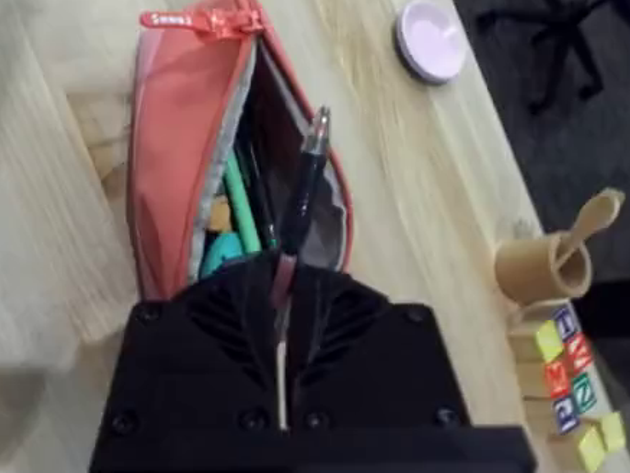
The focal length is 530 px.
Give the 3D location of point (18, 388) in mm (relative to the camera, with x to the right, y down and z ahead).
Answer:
(-164, 84, 281)

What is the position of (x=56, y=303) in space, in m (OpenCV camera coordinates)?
(-0.151, 0.039, 0.299)

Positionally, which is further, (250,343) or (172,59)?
(172,59)

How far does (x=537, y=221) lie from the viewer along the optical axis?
22.00 inches

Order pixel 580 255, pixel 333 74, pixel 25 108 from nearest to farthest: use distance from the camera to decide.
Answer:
1. pixel 25 108
2. pixel 333 74
3. pixel 580 255

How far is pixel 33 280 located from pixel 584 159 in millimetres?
2362

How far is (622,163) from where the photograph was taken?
2.410 meters

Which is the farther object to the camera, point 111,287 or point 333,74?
point 333,74

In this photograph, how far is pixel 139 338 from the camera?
0.150 m

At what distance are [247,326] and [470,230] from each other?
379mm

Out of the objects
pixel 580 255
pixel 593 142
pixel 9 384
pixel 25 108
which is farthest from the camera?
pixel 593 142

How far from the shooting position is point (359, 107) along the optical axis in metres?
0.458

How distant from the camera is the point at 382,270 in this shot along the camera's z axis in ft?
1.432

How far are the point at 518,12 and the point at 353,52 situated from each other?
184.1cm

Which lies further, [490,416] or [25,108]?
[490,416]

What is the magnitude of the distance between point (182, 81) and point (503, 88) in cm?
197.0

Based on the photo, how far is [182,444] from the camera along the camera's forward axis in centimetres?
11.5

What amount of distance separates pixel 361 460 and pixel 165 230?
18.7cm

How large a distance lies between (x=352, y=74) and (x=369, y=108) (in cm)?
3.3

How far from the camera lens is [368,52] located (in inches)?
18.72

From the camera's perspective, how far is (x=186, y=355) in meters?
0.145

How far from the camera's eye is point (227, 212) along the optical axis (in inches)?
13.06

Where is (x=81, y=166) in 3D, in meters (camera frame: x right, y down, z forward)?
(-0.146, -0.044, 0.322)
